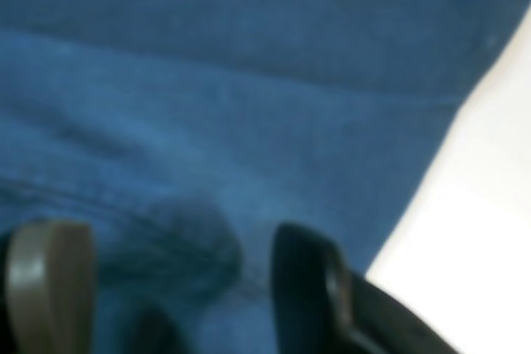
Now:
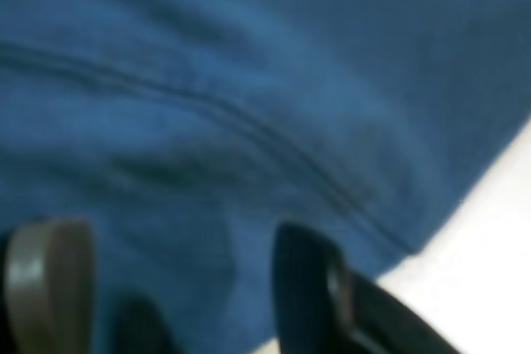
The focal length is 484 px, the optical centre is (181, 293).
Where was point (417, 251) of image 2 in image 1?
hidden
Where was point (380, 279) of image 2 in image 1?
out of view
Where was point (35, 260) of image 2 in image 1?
on the gripper
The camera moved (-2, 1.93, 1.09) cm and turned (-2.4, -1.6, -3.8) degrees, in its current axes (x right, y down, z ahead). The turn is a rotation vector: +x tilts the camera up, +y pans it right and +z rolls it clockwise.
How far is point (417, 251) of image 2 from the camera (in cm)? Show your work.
Same point in image 1: hidden, so can't triangulate
Depth by eye ≈ 13.3 cm
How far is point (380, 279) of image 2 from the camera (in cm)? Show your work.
Same point in image 1: out of view, so can't triangulate
Depth by eye ≈ 13.5 cm
